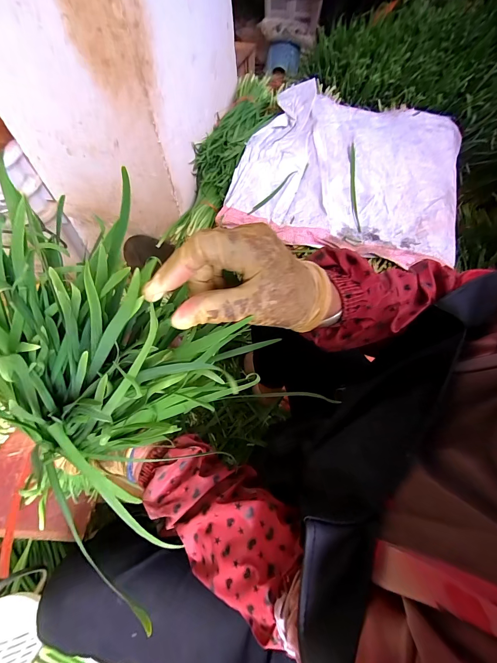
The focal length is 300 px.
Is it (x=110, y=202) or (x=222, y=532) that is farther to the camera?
(x=110, y=202)

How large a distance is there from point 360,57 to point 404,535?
125.4 centimetres

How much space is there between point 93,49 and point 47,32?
0.074m

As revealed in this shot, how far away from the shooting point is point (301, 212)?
0.730 metres

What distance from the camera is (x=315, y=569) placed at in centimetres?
20.4

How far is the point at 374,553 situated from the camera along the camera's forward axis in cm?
19.7

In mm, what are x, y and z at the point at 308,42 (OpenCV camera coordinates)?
(329, -1587, 1674)

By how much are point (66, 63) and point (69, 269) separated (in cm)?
56.1

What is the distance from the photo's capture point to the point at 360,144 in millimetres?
785

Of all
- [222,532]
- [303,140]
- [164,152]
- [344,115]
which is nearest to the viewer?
[222,532]

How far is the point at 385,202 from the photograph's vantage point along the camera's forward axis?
720 millimetres

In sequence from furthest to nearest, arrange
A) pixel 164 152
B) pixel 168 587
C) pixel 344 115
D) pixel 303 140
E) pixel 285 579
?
pixel 344 115 → pixel 303 140 → pixel 164 152 → pixel 168 587 → pixel 285 579

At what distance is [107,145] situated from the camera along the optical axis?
66.9 cm

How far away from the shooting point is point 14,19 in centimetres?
50.6

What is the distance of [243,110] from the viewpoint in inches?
35.12

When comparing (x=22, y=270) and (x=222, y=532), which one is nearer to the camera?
(x=22, y=270)

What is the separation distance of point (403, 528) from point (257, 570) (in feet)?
0.463

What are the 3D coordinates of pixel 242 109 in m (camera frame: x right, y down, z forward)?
(-0.017, -0.649, 0.892)

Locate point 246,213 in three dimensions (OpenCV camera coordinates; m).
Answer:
(-0.004, -0.283, 0.731)

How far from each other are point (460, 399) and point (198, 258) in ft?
0.745

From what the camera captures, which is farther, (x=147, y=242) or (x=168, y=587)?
(x=147, y=242)

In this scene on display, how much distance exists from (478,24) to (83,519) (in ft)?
5.636

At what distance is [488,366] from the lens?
235 millimetres
